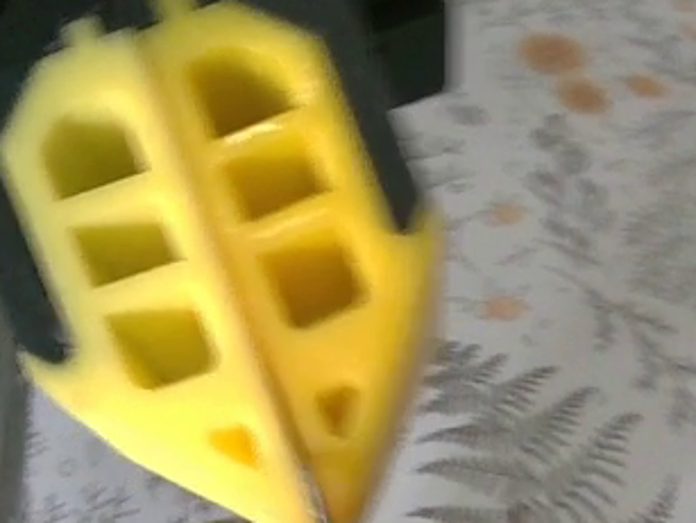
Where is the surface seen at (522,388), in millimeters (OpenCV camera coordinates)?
(70, 51, 350)

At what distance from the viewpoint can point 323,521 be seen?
0.100 m

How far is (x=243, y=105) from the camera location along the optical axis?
11.3 centimetres

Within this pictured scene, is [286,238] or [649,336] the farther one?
[649,336]

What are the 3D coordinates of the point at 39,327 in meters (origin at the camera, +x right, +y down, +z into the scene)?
(-0.036, 0.008, 0.103)

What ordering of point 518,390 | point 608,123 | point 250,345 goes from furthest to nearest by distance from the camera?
1. point 608,123
2. point 518,390
3. point 250,345

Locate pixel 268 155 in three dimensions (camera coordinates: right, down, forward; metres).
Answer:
(-0.009, -0.012, 0.106)

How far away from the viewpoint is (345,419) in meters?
0.104

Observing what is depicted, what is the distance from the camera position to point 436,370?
355 mm

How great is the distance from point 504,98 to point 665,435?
215mm

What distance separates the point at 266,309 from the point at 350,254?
12 millimetres

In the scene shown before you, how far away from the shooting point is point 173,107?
10.3cm

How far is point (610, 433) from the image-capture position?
336 millimetres

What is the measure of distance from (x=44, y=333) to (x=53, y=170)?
0.019 m

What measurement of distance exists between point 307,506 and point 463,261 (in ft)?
0.997

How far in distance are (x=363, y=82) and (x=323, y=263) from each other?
22 millimetres

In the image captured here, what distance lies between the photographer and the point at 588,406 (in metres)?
0.344

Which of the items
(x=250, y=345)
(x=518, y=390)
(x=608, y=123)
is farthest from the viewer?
(x=608, y=123)

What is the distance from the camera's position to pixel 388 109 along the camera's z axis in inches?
4.24

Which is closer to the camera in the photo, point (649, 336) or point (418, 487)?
point (418, 487)

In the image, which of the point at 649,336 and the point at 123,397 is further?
the point at 649,336

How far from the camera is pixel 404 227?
10.6 cm
